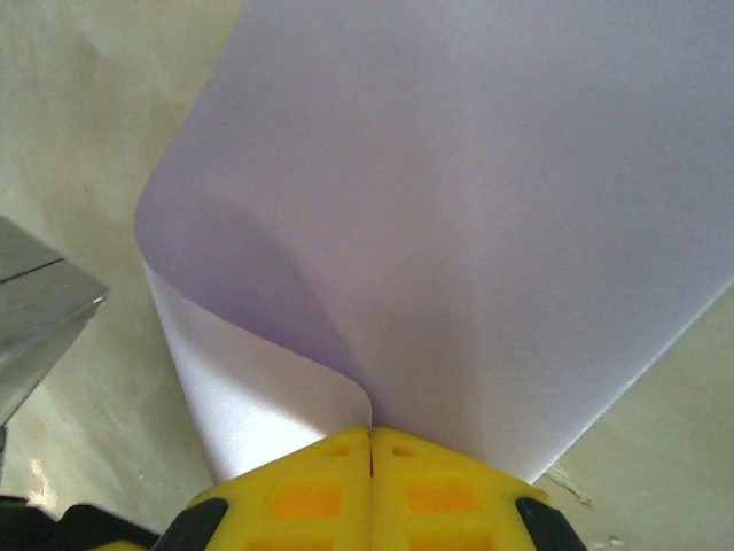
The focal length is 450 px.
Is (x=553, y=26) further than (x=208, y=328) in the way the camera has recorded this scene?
No

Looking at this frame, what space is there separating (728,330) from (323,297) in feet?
0.220

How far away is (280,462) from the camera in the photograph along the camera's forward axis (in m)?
0.075

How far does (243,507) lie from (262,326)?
4.6cm

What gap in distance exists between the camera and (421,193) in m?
0.081

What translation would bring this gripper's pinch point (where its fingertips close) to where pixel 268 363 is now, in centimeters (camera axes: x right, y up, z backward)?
(-2.3, 1.7, -0.9)

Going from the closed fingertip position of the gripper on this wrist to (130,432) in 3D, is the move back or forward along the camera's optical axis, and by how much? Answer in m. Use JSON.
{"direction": "forward", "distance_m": 0.047}

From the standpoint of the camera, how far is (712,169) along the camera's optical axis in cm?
6.1

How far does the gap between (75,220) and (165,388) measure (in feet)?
0.193

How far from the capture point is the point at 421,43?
76 millimetres

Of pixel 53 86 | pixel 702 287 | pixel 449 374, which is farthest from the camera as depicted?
pixel 53 86

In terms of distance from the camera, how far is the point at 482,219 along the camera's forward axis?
0.077m

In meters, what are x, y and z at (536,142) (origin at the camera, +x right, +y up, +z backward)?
(0.027, 0.022, -0.071)

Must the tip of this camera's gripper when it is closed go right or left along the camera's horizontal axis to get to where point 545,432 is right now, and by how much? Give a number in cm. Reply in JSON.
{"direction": "right", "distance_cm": 3.0}

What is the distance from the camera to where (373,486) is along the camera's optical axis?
0.067 metres

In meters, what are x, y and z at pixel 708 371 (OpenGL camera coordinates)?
(0.048, -0.013, -0.063)

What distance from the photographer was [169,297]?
0.384ft

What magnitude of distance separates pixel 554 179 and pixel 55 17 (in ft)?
0.462

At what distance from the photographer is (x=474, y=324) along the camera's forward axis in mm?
80

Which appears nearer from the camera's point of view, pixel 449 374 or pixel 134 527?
pixel 449 374

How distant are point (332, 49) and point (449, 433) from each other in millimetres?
75

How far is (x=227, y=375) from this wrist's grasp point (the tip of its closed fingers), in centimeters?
4.0

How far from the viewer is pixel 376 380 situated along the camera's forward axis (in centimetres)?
9.1

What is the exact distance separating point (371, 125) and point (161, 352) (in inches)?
3.42

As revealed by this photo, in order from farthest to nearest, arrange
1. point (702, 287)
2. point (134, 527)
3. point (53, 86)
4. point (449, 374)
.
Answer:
point (53, 86) → point (134, 527) → point (449, 374) → point (702, 287)

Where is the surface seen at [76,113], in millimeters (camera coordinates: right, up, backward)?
(-83, 48, -127)
